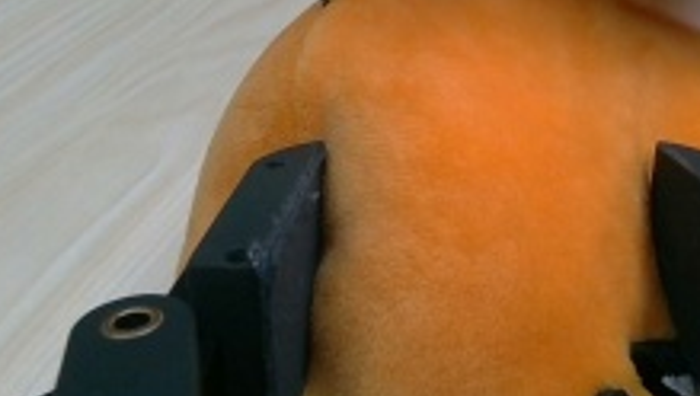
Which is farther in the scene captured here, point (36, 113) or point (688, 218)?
point (36, 113)

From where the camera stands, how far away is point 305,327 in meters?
0.09

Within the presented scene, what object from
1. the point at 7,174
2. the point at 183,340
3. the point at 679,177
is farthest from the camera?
the point at 7,174

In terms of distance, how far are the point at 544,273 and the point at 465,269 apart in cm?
1.0

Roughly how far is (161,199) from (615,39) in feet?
0.49

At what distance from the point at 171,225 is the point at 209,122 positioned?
43 mm

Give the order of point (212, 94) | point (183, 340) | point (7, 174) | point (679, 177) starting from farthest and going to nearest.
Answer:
point (212, 94) > point (7, 174) > point (679, 177) > point (183, 340)

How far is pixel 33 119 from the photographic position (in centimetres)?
23.0

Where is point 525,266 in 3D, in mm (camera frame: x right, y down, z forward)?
(22, 9, 85)

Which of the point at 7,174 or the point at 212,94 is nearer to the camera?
the point at 7,174

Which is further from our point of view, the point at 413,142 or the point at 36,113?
the point at 36,113

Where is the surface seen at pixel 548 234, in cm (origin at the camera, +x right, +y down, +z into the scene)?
(2.5, 0.5, 8.7)

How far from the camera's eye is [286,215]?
0.08 meters

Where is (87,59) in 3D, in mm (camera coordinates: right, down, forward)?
(-91, -49, 251)

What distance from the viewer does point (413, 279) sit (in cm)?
8.6

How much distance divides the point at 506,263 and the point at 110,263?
0.451 ft

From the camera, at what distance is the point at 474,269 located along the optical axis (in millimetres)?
85

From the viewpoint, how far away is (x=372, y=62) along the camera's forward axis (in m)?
0.10

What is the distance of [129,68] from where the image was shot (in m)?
0.25

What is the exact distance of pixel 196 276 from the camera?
70 mm

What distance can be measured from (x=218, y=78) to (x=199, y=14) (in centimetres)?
4.1

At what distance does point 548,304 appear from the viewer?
0.278ft
